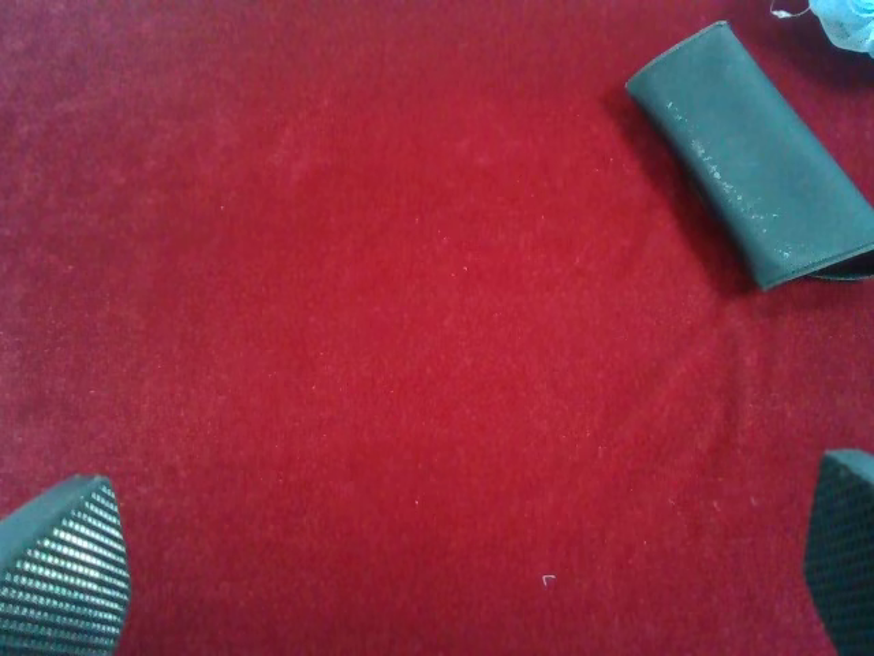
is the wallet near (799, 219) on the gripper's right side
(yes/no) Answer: Yes
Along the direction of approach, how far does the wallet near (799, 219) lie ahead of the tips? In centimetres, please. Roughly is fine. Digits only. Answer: 30
